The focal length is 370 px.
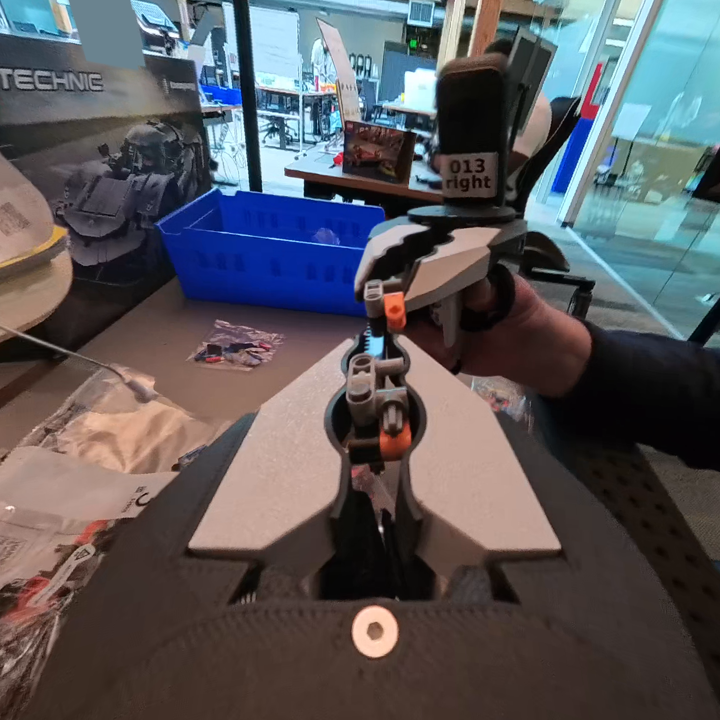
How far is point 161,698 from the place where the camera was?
4.3 centimetres

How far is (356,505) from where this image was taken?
0.883 ft

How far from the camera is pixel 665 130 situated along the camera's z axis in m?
3.082

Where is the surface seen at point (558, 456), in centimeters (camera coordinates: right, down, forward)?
(18.6, 9.1, 32.4)

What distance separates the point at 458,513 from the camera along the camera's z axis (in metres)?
0.066

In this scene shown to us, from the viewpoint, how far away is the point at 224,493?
0.073 m

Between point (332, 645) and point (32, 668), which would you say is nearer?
point (332, 645)

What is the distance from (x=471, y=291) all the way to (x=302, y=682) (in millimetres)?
199

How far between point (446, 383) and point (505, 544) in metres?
0.050

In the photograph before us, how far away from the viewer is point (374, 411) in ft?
0.319

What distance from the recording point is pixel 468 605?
0.161 feet

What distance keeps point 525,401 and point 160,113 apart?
58.4 centimetres

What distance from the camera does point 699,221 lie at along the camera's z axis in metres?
3.289

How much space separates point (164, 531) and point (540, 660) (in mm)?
63

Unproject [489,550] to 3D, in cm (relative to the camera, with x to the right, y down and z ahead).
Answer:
(2.3, 3.3, 6.0)

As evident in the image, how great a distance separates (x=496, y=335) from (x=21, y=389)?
43.6 centimetres

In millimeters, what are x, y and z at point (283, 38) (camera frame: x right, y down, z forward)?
(-854, -3697, 4508)

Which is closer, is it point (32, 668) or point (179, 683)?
point (179, 683)

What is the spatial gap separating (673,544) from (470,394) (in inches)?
11.48

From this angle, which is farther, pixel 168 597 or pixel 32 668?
pixel 32 668

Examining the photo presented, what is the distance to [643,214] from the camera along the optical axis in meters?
3.568
